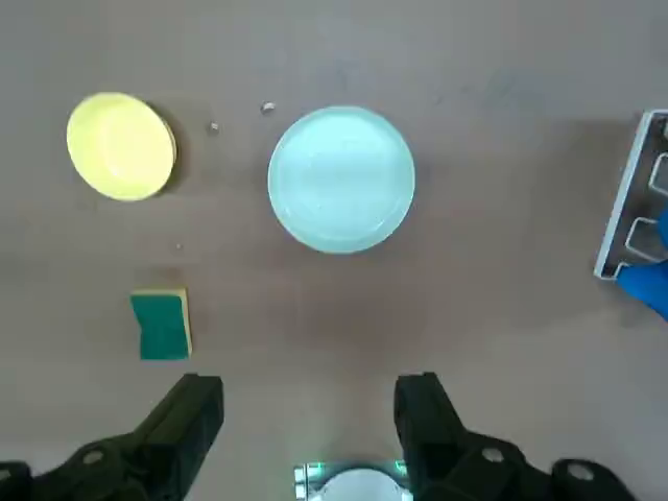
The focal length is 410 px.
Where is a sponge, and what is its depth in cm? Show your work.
Location: (161, 324)
Edges: (139, 326), (189, 321)
Size in pixels = √((189 − 139)² + (326 − 321)²) = 50 px
Actual size ≈ 7.1 cm
Distance = focal length × actual size / size in pixels = 410 × 7.1 / 50 = 58.2 cm
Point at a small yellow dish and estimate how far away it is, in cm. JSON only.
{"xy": [120, 146], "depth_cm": 49.4}
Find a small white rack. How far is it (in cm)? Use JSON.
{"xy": [626, 209], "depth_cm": 53.6}
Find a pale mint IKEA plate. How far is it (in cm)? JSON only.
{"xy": [341, 179], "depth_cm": 51.8}
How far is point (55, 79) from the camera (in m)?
0.474
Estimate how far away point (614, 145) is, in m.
0.514
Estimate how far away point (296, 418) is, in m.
0.657
